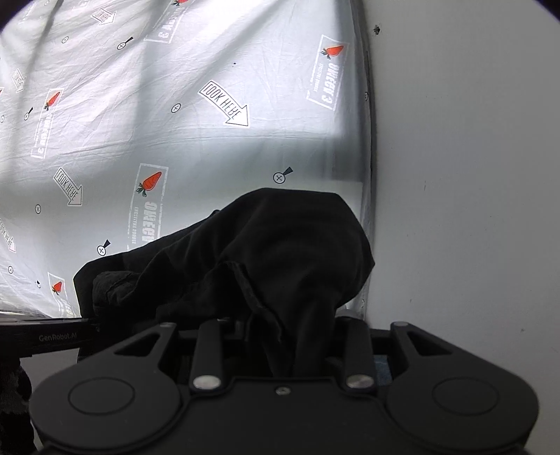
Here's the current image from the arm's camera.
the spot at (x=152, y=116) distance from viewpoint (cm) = 53
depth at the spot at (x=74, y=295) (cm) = 59
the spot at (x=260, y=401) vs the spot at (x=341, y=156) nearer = spot at (x=260, y=401)
